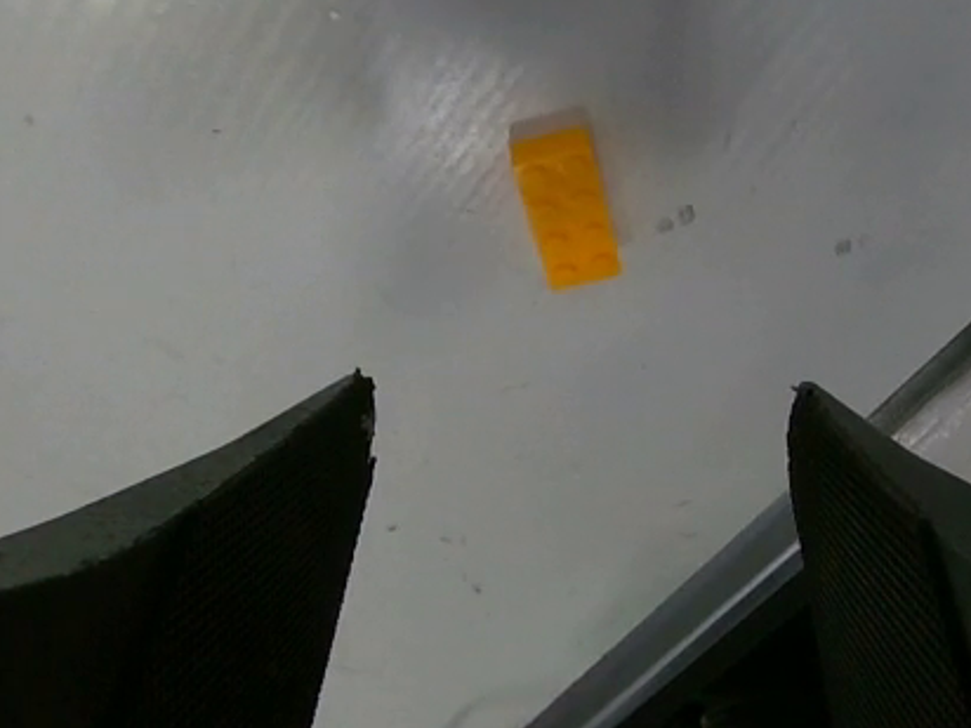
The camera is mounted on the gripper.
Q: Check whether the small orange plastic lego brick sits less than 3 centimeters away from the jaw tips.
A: Nope
